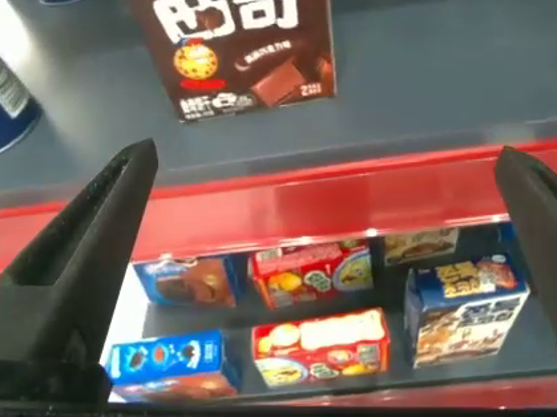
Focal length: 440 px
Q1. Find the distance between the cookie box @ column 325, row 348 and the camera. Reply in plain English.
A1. It's roughly 492mm from the lens.

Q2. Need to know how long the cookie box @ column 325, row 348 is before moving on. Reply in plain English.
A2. I make the cookie box @ column 325, row 348 about 151mm.

